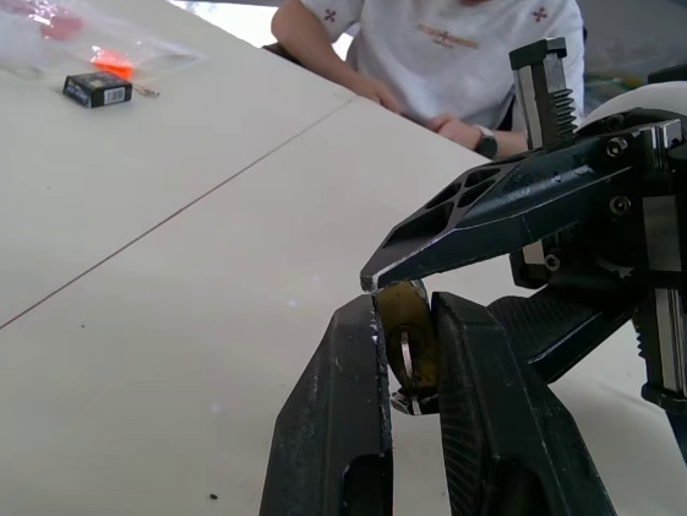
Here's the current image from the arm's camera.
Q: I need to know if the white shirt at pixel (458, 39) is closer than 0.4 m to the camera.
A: No.
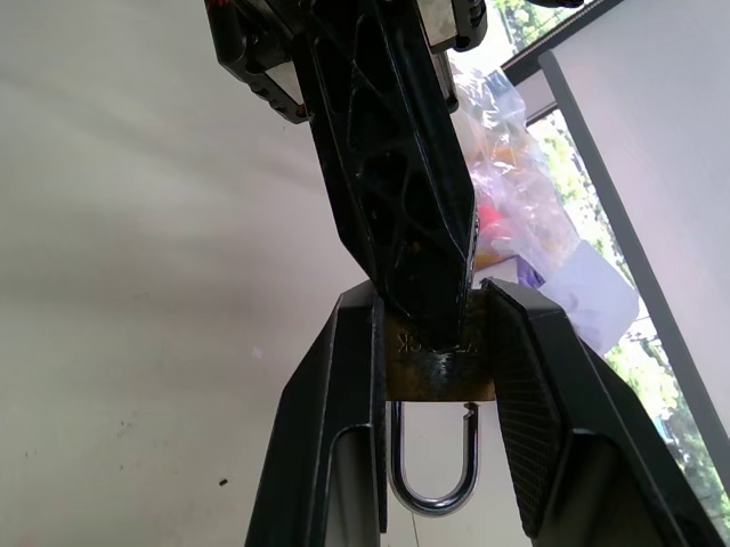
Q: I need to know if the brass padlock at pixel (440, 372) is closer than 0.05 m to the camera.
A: No.
